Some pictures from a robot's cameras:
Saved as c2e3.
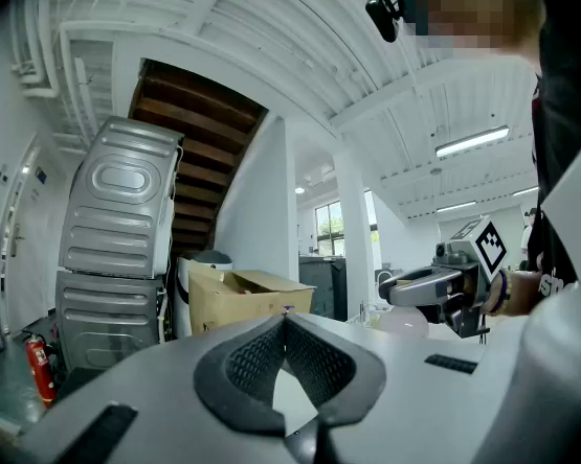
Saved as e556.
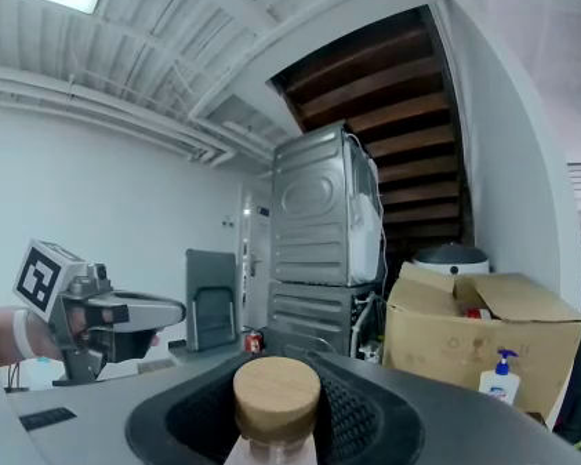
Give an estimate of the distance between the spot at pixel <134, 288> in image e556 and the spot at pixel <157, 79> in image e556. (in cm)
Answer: 198 cm.
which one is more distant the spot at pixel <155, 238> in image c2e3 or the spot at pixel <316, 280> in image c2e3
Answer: The spot at pixel <316, 280> in image c2e3.
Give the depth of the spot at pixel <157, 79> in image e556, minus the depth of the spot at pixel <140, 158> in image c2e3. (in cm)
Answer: 92 cm.
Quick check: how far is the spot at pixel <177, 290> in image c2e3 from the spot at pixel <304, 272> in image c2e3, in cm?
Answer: 120 cm.
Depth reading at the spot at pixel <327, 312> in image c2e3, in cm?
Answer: 145 cm.
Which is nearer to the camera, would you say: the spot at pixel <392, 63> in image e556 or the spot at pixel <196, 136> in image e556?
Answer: The spot at pixel <392, 63> in image e556.
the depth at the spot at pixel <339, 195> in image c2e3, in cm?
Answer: 188 cm.
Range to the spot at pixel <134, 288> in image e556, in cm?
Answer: 167 cm.
